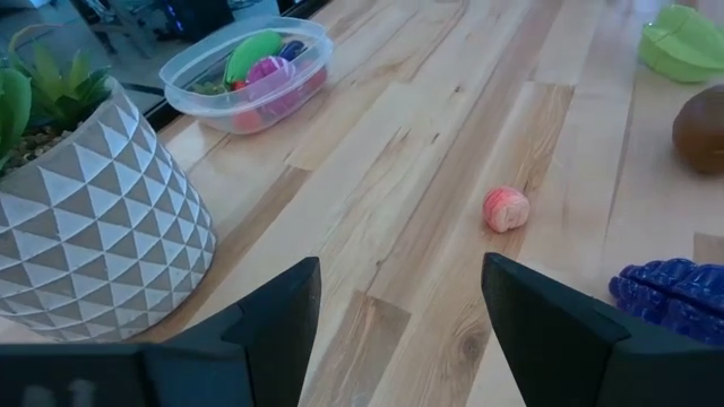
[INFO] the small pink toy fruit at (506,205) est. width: 2.7 centimeters.
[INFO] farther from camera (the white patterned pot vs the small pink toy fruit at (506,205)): The small pink toy fruit.
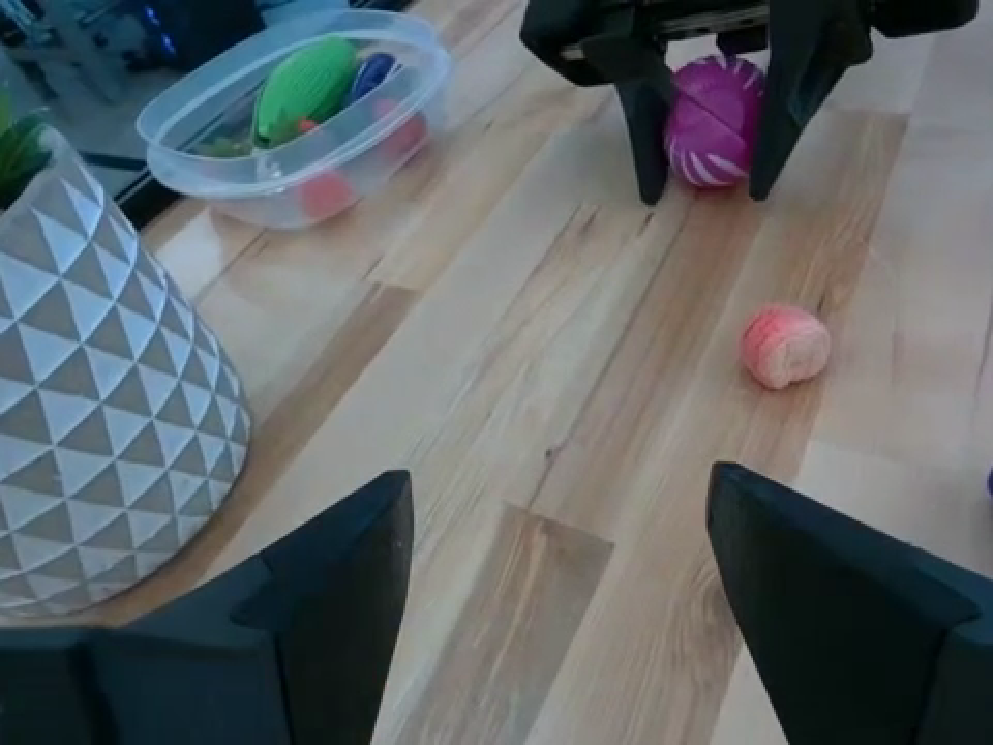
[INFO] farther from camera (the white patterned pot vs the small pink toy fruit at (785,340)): The small pink toy fruit.
